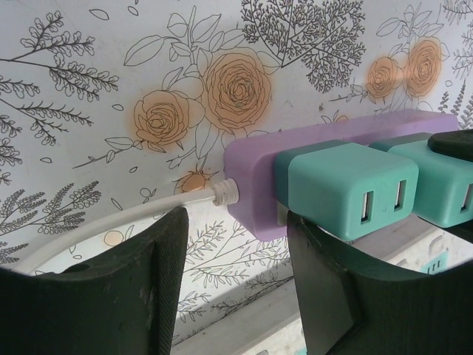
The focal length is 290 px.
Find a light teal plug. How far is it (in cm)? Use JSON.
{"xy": [353, 188], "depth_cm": 9.8}
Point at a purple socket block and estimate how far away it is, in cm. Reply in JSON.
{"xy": [248, 157], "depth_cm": 13.7}
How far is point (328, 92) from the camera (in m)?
0.18
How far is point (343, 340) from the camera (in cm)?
7.0
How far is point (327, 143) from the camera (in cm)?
14.0
